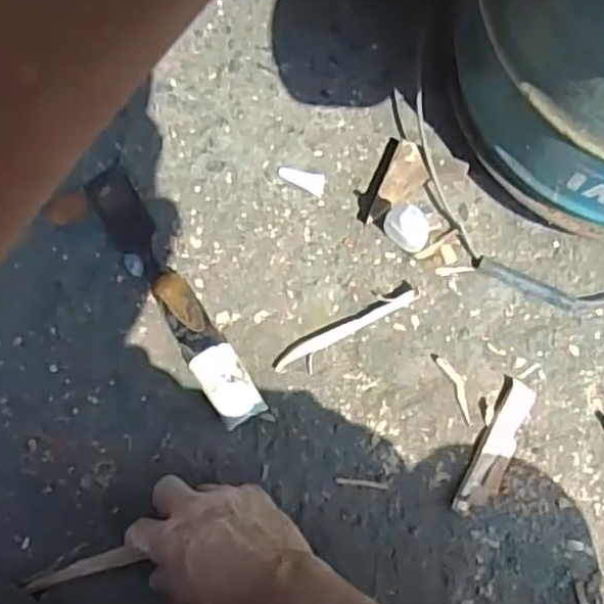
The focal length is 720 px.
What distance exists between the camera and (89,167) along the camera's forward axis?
578 millimetres

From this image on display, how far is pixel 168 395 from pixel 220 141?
201 millimetres

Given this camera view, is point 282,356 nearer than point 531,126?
No

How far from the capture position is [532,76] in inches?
15.49

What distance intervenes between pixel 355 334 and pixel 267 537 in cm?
16.8

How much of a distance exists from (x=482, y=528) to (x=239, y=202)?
0.309m

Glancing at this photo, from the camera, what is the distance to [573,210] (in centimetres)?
47.9

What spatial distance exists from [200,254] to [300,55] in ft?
0.573

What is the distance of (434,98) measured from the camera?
1.797 ft

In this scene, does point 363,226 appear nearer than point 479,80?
No

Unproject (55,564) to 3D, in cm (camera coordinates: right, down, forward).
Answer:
(-18.4, 19.7, 54.2)

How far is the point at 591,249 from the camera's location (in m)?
0.540

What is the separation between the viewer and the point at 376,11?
0.572m

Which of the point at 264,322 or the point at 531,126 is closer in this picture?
the point at 531,126

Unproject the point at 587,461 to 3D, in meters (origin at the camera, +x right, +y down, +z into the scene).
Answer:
(0.213, 0.119, 0.517)

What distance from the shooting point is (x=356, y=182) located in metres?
0.559

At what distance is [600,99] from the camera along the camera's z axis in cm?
36.4

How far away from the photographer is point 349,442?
0.534m

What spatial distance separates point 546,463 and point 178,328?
29.0 cm

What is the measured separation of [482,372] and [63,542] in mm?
341

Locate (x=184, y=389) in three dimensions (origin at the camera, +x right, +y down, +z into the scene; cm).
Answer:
(-8.9, 6.7, 55.2)
